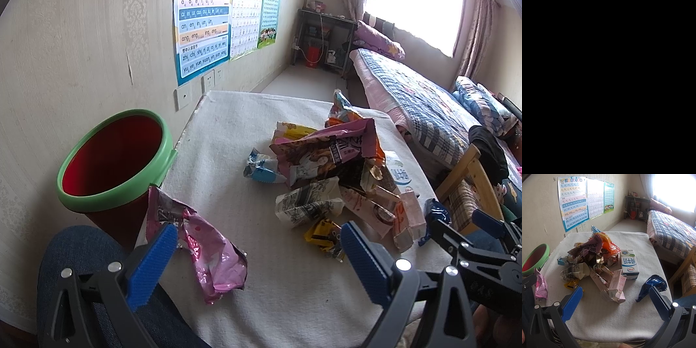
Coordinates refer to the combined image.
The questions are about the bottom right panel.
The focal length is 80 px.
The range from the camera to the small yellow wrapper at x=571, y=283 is 21.6cm.
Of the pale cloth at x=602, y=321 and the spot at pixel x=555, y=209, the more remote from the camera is the spot at pixel x=555, y=209.
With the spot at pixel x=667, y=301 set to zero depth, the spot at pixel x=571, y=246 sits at 34.1cm.
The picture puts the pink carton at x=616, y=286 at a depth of 16.4cm.
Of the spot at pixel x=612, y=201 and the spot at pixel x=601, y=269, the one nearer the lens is the spot at pixel x=601, y=269.
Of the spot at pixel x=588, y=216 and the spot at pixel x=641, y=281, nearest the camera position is the spot at pixel x=641, y=281.
